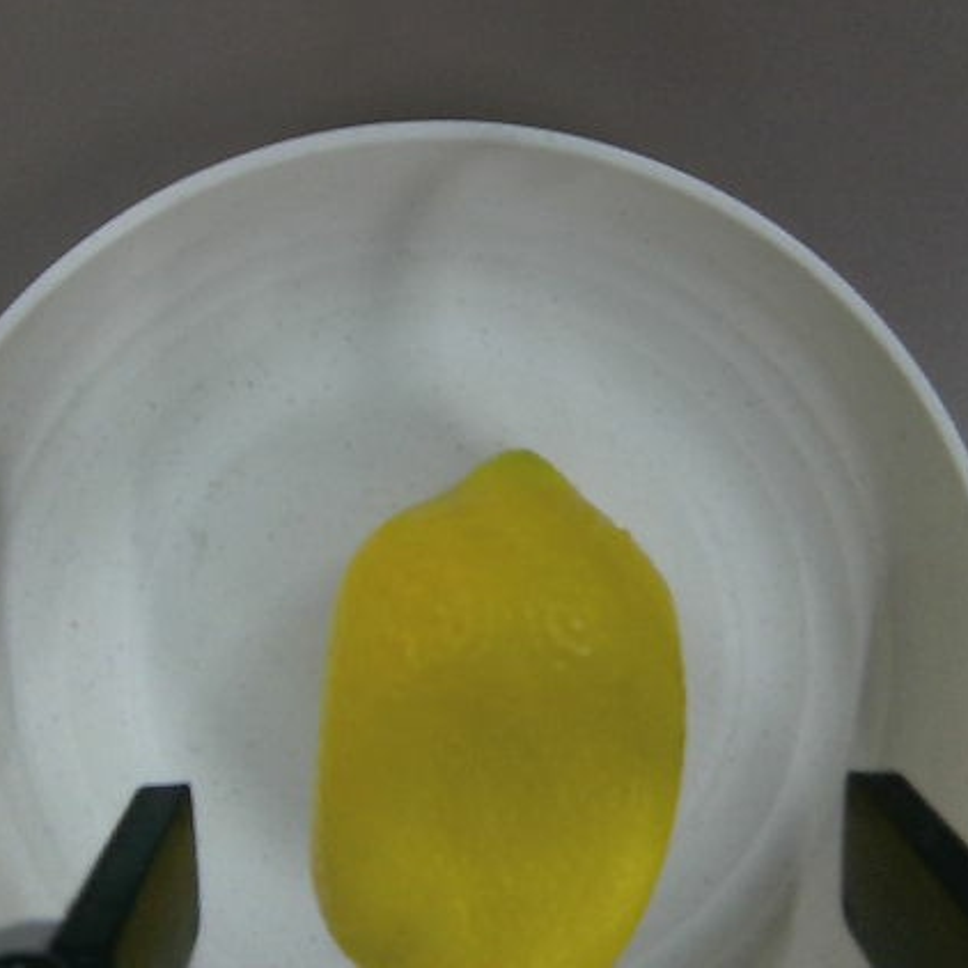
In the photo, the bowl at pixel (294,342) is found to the left of the gripper.
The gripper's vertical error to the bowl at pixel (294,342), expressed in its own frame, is 6.7 cm up.
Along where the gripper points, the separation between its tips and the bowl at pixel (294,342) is 4.3 cm.
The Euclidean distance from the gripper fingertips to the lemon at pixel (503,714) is 2.2 cm.
